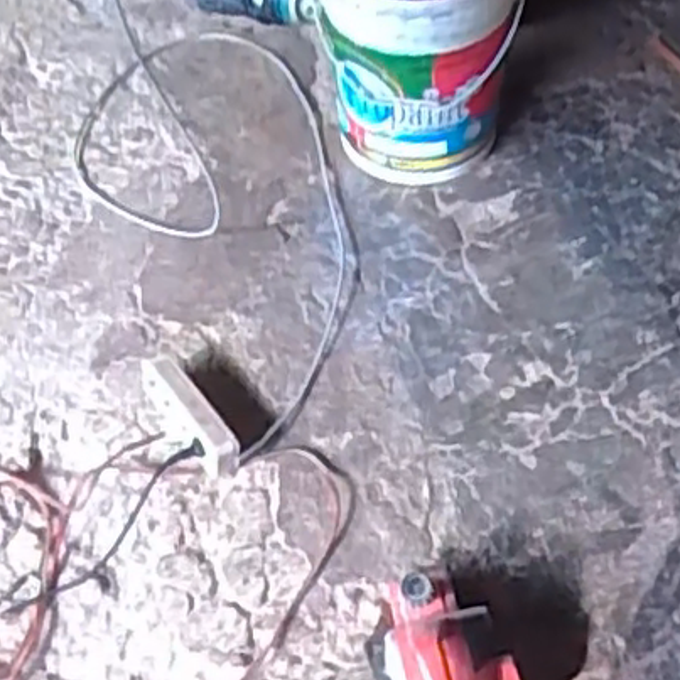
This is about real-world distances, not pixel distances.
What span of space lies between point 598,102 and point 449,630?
1.049 metres

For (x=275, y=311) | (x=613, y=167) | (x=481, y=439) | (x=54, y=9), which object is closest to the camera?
(x=481, y=439)

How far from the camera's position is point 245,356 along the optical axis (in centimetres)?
153.6

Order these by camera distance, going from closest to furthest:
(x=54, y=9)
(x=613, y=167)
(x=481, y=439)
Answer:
1. (x=481, y=439)
2. (x=613, y=167)
3. (x=54, y=9)

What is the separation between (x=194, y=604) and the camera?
133.4 centimetres

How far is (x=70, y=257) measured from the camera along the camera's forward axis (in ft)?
5.625

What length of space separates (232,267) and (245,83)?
0.409m

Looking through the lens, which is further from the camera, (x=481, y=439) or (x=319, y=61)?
(x=319, y=61)

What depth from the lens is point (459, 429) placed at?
4.761ft

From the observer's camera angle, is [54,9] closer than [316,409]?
No

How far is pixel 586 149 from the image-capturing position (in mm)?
1784

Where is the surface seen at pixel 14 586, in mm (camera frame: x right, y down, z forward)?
(-423, 321, 1374)

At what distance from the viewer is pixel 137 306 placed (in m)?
1.622

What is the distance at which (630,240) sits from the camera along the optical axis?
1.646m

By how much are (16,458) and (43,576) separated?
0.198m

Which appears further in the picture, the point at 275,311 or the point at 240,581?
the point at 275,311

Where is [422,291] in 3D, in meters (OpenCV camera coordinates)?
(0.127, -0.074, 1.609)

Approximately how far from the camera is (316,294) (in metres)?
1.607

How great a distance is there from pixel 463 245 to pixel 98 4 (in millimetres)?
864

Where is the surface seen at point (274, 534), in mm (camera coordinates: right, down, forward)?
(-86, 256, 1379)

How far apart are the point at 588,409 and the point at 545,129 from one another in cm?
59.0

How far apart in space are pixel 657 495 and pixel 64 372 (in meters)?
0.866

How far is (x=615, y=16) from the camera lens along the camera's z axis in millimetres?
2000
